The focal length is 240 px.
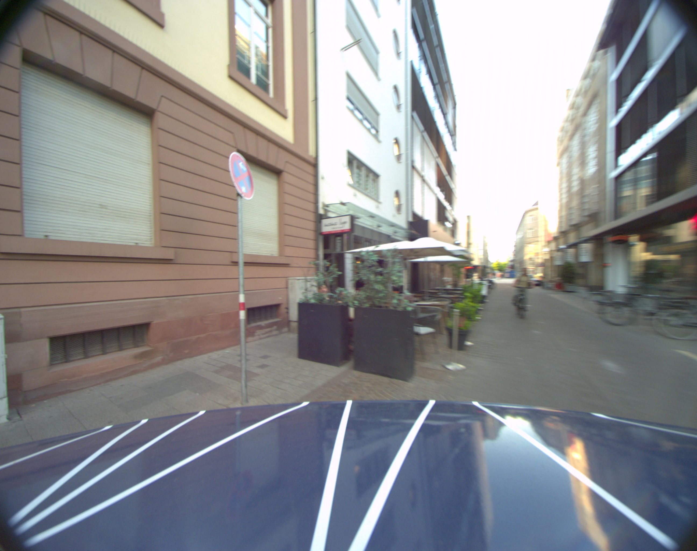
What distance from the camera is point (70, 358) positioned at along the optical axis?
3216 millimetres

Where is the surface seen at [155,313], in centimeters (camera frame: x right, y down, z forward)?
(-304, 54, 382)

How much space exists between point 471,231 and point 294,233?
66.6 m

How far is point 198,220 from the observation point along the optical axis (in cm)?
444

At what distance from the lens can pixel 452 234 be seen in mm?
28649

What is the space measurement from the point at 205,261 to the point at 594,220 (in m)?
26.0

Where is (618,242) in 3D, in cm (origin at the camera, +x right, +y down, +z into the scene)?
(1554, -207, 1415)

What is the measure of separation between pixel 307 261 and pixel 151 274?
367 centimetres

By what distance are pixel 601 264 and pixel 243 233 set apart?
2516 centimetres

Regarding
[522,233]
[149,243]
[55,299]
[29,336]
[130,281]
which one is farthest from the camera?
[522,233]

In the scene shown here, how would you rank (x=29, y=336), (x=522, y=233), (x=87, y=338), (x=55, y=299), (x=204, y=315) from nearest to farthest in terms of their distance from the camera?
(x=29, y=336) < (x=55, y=299) < (x=87, y=338) < (x=204, y=315) < (x=522, y=233)

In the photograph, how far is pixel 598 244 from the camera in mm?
18638

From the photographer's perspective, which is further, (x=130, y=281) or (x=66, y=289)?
(x=130, y=281)

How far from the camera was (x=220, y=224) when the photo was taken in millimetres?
4776

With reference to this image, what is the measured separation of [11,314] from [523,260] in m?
98.0

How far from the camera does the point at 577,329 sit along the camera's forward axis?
288 inches

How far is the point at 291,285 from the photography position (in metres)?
6.10

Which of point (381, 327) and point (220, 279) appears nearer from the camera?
point (381, 327)

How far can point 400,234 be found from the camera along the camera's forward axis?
13463 mm

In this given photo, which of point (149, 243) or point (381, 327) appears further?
point (149, 243)

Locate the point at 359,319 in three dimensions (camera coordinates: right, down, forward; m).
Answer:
(0.14, 0.62, 3.64)

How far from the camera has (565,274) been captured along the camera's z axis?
18.1 meters

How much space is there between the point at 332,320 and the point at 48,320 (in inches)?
138
